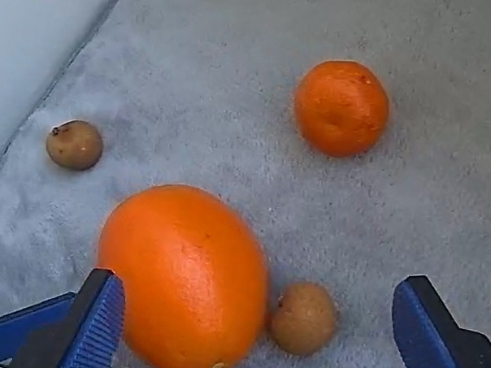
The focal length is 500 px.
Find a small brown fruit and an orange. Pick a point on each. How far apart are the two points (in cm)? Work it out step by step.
Small brown fruit: at (301, 323), depth ≈ 17.2 cm
Orange: at (189, 261), depth ≈ 16.5 cm
Gap across the image ≈ 4.6 cm
Depth gap = 17.2 − 16.5 = 0.7 cm
Straight-line distance = √(gap across the image² + depth gap²) = √(4.6² + 0.7²) = 4.7 cm
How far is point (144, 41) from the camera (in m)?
0.276
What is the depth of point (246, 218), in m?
0.214
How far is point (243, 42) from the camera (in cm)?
24.3
